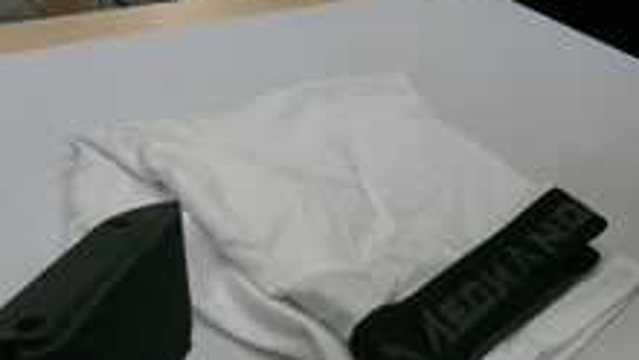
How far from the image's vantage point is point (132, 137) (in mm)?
377

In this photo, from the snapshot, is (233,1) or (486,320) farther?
(233,1)

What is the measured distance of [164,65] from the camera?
0.461 metres

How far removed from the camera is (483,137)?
425 millimetres

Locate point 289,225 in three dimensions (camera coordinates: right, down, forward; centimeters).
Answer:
(-1.5, 2.3, 32.7)

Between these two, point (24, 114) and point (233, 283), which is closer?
point (233, 283)

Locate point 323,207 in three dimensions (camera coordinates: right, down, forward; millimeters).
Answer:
(3, 15, 339)

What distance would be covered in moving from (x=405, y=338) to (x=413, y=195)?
129 mm

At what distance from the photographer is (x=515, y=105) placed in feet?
1.547

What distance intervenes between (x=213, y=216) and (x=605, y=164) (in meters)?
0.267

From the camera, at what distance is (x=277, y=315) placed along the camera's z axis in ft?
0.895

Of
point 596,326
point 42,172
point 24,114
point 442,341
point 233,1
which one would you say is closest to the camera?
point 442,341

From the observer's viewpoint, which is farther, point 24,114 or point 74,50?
point 74,50

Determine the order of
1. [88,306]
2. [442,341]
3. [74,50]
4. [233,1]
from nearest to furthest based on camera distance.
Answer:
[88,306], [442,341], [74,50], [233,1]

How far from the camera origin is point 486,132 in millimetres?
431

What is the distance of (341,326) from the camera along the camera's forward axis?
0.265 meters

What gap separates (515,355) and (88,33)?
1.405 ft

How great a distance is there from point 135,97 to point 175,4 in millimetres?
215

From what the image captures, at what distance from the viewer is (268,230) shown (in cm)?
32.4

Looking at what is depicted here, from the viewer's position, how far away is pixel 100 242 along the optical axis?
0.283 feet

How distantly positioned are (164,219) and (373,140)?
1.046 ft

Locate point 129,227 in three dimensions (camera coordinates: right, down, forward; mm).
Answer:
(-26, 7, 91)

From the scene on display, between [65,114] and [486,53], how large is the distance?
347mm
